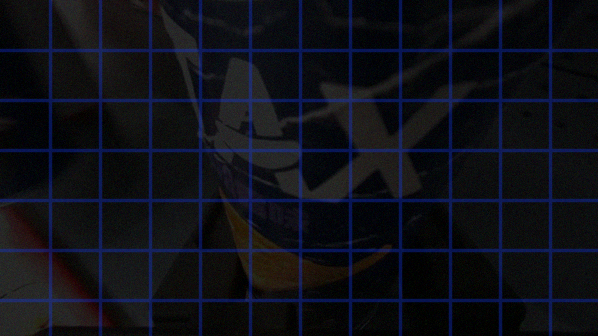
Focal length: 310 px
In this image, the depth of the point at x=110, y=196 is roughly 8.9 inches.
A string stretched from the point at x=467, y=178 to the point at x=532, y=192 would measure 2.0 inches.
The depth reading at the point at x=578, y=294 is 7.3 inches.
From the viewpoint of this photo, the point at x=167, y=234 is 8.0 inches away.
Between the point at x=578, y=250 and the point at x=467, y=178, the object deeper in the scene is the point at x=467, y=178.
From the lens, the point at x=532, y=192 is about 9.6 inches away.
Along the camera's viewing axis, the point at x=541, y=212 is 9.1 inches out.
